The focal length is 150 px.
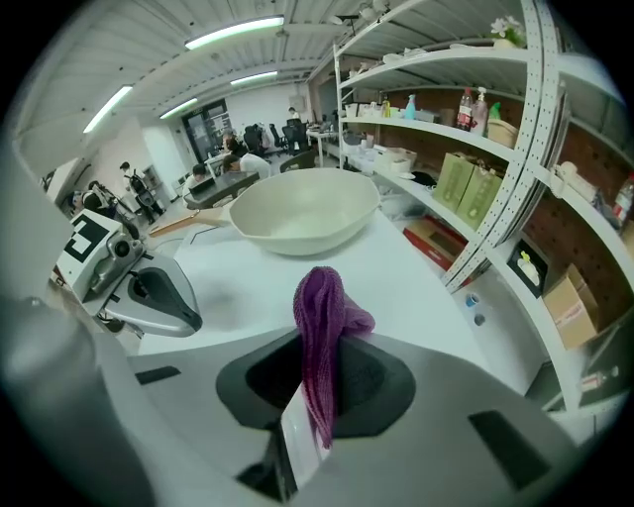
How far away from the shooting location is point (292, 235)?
34.2 centimetres

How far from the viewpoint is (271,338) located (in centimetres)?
7.9

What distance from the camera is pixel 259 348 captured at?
64 mm

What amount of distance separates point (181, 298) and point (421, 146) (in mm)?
2014

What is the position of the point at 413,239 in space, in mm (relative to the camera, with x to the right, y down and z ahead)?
(753, -113, 1057)

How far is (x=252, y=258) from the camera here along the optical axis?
0.299m

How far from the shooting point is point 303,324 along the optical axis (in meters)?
0.096

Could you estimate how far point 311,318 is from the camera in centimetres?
9.6

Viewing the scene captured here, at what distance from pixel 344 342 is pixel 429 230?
134.2 centimetres

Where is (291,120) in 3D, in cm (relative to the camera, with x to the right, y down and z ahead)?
(-52.5, -272.7, 245.1)

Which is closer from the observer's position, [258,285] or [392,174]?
[258,285]

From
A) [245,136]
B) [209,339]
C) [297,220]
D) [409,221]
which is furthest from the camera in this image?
[245,136]

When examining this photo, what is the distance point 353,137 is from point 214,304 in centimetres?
190.8

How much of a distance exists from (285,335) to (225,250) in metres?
0.320

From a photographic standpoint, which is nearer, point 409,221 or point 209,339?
point 209,339

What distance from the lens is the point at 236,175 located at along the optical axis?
1.317 metres

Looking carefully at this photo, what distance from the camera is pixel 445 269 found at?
863 mm
